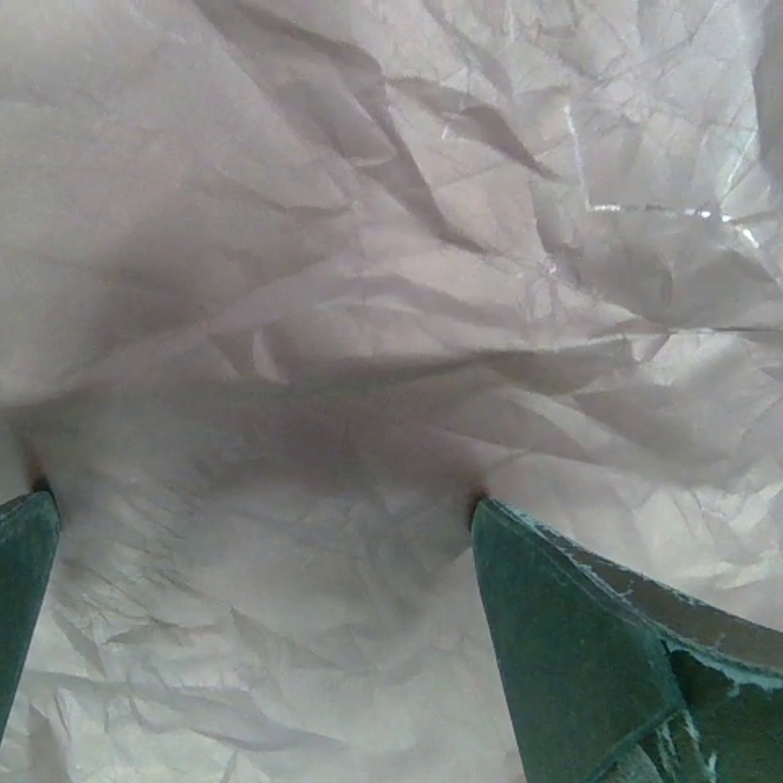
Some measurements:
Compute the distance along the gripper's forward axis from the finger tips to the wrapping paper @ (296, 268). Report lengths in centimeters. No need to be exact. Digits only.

2

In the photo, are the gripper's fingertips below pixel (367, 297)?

yep

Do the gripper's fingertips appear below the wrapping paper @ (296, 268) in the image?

yep

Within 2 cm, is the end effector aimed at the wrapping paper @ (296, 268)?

nope

